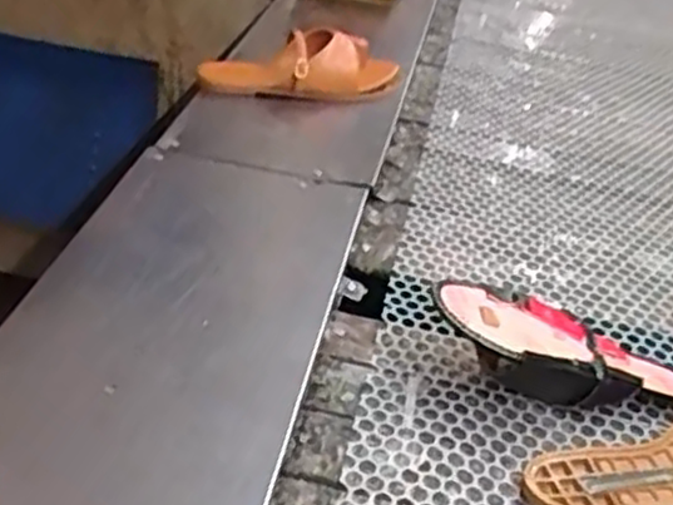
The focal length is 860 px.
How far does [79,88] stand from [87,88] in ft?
0.049

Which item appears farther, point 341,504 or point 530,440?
point 530,440

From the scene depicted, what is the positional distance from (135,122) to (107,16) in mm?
195

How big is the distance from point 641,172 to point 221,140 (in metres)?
0.530

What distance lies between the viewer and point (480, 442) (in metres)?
0.654

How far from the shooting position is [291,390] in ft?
2.057

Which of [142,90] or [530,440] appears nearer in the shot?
[530,440]

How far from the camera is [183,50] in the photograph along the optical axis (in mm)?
1463

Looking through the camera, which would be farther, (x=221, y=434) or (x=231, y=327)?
(x=231, y=327)

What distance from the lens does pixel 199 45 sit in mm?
1454

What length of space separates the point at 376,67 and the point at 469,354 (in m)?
0.508

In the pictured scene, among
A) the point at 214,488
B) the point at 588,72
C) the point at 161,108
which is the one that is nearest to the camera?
the point at 214,488

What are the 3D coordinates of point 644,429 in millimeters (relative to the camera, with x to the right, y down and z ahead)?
(246, 141, 689)

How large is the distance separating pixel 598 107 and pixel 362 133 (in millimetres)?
406

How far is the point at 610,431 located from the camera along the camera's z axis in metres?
0.685

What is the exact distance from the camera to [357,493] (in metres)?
0.600

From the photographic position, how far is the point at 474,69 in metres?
1.247

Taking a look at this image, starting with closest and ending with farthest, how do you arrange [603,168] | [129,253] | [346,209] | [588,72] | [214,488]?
1. [214,488]
2. [129,253]
3. [346,209]
4. [603,168]
5. [588,72]

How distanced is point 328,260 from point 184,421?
0.858 ft

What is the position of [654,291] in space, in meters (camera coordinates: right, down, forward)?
(0.315, 0.039, 0.855)

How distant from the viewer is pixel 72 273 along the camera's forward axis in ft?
2.401

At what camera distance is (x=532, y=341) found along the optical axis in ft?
2.161

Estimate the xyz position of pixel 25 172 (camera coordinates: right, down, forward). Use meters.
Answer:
(-0.589, -0.152, 1.643)
